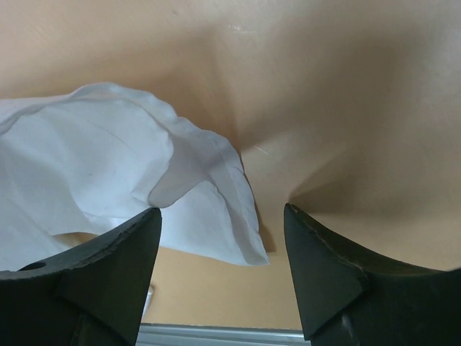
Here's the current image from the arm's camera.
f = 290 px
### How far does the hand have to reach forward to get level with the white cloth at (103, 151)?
about 0.036 m

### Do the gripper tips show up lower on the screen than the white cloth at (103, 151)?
yes

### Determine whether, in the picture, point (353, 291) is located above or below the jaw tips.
below

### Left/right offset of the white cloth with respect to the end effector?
left 0.070 m

